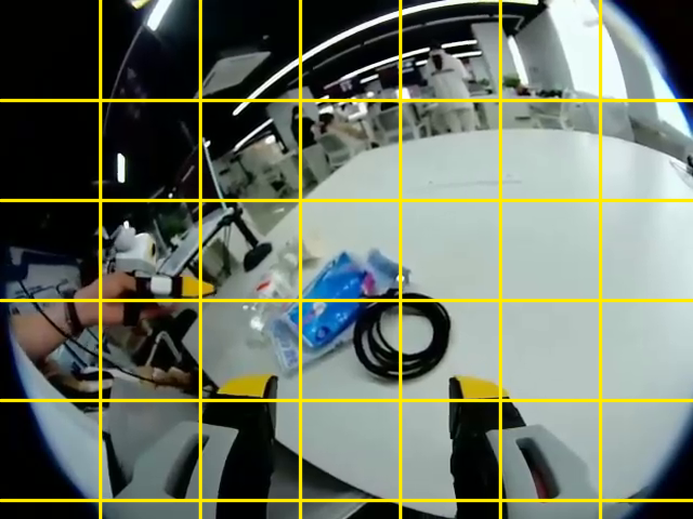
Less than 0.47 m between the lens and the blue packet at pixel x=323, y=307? Yes
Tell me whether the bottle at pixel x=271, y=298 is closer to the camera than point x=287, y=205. Yes
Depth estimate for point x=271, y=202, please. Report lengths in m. 4.22 m
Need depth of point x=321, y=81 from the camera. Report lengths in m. 3.16 m
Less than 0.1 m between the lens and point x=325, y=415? No
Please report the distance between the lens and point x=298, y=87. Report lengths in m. 3.28 m
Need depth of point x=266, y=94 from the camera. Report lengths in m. 3.44 m
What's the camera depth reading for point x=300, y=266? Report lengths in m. 0.47 m
